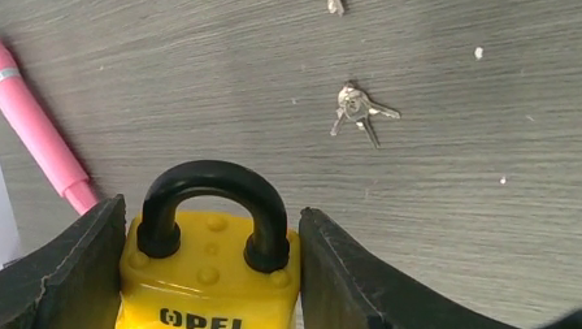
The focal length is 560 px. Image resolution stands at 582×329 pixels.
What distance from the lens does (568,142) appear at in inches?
10.31

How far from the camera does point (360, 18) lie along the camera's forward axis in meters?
0.30

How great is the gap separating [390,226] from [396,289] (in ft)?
0.79

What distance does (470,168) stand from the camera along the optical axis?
0.29 m

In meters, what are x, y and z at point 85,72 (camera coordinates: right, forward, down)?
(-0.183, 0.481, -0.082)

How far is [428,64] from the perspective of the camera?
290 mm

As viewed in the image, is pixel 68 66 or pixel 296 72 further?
pixel 68 66

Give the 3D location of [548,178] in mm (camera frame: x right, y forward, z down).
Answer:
(117, 271, 6)

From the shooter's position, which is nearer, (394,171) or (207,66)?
(394,171)

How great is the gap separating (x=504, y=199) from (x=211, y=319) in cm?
19.6

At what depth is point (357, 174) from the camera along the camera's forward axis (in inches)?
13.20

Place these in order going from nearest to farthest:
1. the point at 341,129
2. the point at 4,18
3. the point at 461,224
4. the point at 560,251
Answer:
the point at 560,251 < the point at 461,224 < the point at 341,129 < the point at 4,18

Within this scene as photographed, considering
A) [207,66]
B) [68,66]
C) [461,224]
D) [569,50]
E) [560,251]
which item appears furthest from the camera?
[68,66]

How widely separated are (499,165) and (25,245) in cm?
58.8

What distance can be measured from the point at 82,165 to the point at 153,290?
43.5 cm

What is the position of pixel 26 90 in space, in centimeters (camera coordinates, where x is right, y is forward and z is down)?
(-26.4, 53.2, -7.4)

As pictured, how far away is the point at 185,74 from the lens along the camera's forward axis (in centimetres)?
40.2

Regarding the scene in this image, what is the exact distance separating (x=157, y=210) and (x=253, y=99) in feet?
0.81

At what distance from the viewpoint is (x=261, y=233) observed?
0.13 metres

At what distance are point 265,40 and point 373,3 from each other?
0.08 m

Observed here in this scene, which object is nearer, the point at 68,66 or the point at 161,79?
the point at 161,79

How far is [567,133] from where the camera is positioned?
0.856 ft

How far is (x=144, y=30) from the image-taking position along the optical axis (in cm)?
41.5
